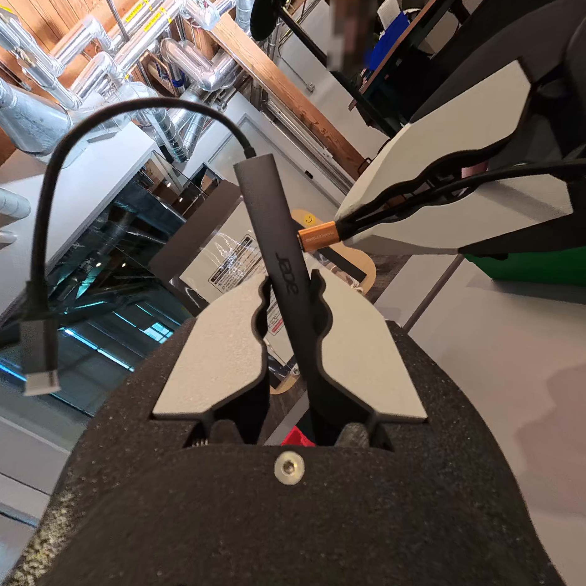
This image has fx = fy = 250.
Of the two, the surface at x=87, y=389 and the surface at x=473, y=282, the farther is the surface at x=87, y=389.
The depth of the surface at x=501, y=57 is 0.10 meters.
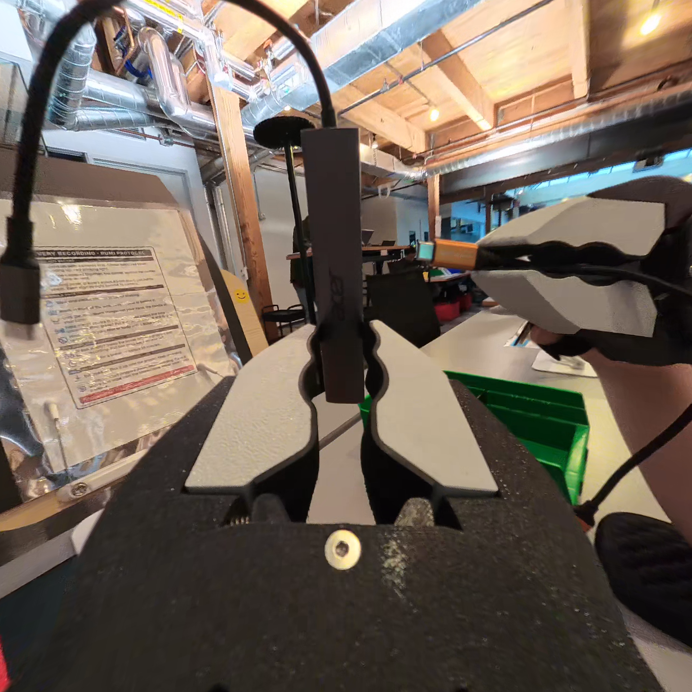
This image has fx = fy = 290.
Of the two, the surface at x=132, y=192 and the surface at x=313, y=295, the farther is the surface at x=313, y=295.
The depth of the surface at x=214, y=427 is 0.08 meters.
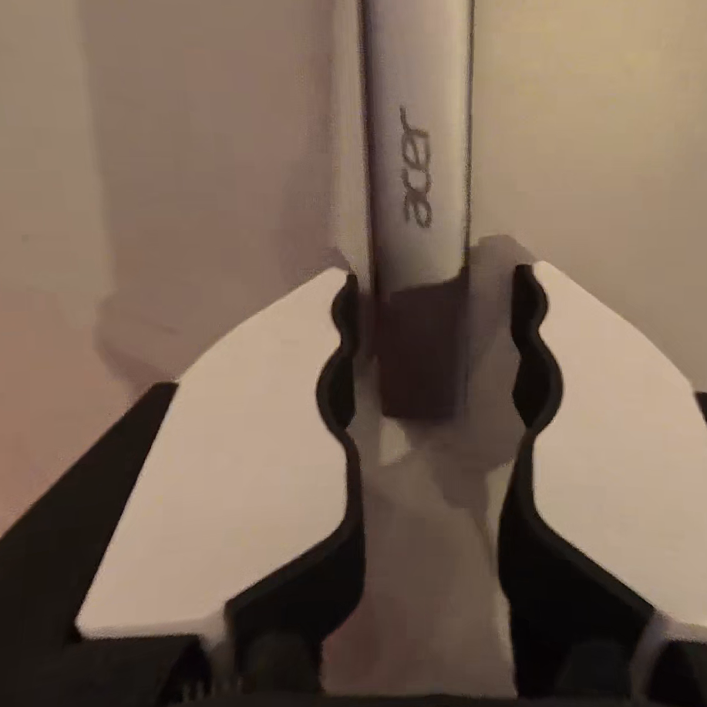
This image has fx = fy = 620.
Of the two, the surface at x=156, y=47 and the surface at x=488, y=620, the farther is the surface at x=488, y=620.
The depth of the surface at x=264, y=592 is 0.07 meters.
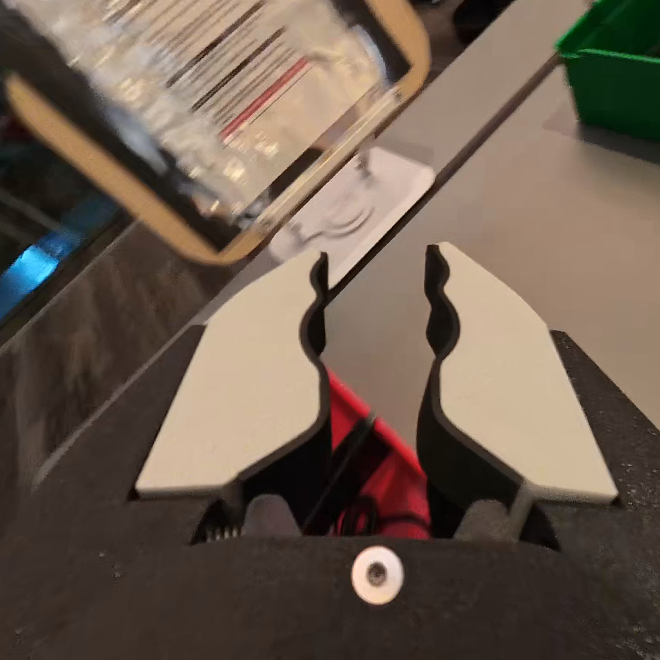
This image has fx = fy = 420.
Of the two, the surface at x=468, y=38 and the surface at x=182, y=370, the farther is the surface at x=468, y=38.
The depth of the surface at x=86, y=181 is 3.52 meters.
